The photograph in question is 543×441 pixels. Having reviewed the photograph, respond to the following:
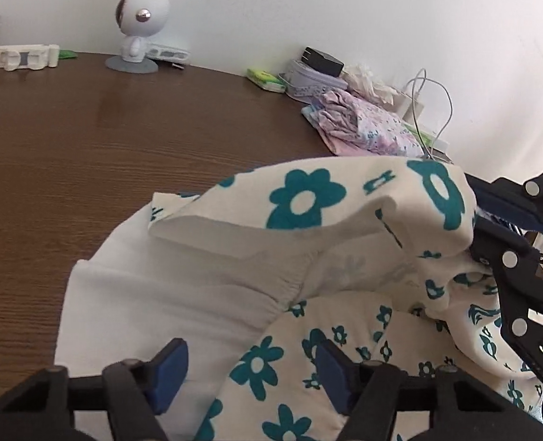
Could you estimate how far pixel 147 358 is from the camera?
6.12 inches

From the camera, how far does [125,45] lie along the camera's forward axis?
446mm

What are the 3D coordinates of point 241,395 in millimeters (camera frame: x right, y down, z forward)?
(-14, 82, 151)

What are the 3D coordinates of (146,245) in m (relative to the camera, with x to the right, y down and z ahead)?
(-0.079, 0.015, 0.211)

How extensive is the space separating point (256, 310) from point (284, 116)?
1.248 ft

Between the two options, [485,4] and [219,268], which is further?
[485,4]

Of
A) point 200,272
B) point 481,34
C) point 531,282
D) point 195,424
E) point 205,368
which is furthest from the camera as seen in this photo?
point 481,34

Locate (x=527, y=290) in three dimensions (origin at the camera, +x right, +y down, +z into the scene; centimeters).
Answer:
(10.3, 2.4, 11.1)

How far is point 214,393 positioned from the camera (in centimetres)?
15.7

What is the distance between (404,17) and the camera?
2.018 ft

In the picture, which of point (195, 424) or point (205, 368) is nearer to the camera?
point (195, 424)

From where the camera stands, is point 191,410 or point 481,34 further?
point 481,34

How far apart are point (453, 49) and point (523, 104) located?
385 millimetres

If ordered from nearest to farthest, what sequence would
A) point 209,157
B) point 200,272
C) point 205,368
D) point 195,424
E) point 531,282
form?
point 531,282
point 195,424
point 205,368
point 200,272
point 209,157

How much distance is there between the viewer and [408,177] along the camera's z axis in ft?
0.332

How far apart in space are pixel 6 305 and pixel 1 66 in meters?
0.424

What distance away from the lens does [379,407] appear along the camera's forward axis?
6.9 cm

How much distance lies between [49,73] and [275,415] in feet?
1.614

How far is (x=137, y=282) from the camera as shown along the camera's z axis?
17.8 cm

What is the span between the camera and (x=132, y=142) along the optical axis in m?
0.313

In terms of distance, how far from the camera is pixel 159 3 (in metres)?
0.416

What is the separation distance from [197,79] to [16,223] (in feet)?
1.324

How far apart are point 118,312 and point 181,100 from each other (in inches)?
13.40
